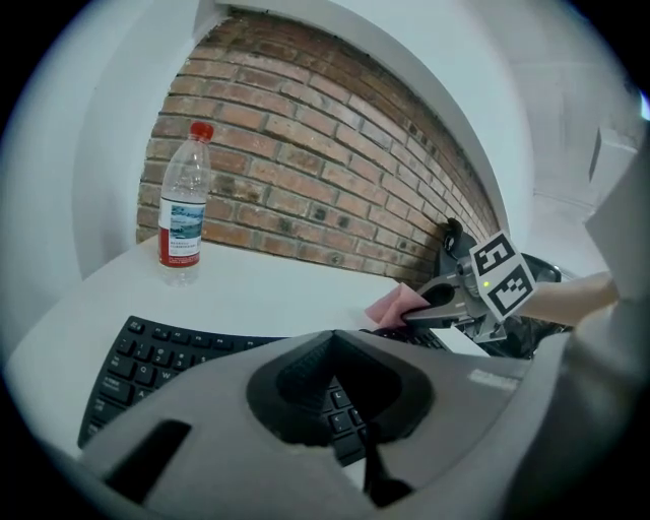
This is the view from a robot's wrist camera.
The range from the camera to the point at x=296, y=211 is 39.7 centimetres.
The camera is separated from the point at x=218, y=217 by 33.0 centimetres.
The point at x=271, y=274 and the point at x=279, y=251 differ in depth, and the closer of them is the point at x=271, y=274.
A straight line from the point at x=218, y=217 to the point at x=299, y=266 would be 24.6 centimetres long.
